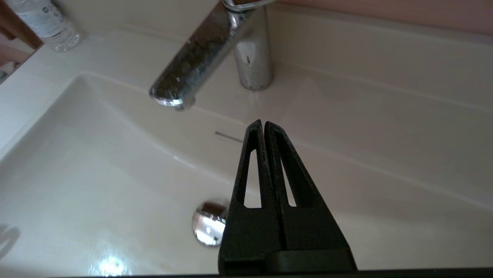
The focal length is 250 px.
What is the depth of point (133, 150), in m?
0.441
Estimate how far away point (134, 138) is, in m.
0.445
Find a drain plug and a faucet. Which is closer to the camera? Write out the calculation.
Drain plug: pixel (208, 222), depth ≈ 36.2 cm
Faucet: pixel (200, 58), depth ≈ 23.6 cm
Comparison: 23.6 < 36.2
Closer to the camera: faucet
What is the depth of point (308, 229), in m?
0.073
